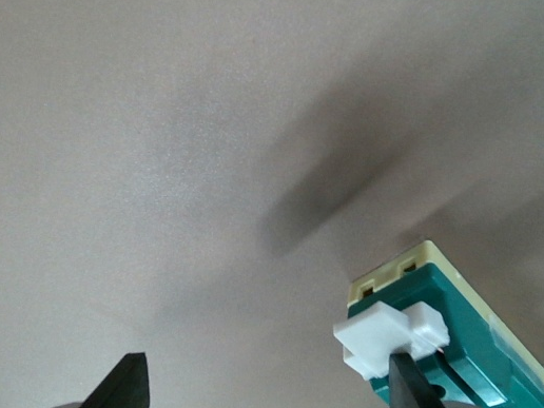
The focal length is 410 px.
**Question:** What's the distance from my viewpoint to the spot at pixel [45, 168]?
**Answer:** 20.4 cm

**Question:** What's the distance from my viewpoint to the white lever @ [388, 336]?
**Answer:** 13.6 cm

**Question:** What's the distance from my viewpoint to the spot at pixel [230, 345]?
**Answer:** 22.9 cm

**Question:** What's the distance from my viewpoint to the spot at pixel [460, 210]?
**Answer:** 15.7 cm

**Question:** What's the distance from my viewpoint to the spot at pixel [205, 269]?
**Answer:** 20.7 cm

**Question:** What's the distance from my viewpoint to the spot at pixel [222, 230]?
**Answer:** 19.3 cm

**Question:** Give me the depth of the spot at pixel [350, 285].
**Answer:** 18.8 cm

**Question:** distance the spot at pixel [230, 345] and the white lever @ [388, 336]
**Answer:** 11.7 cm

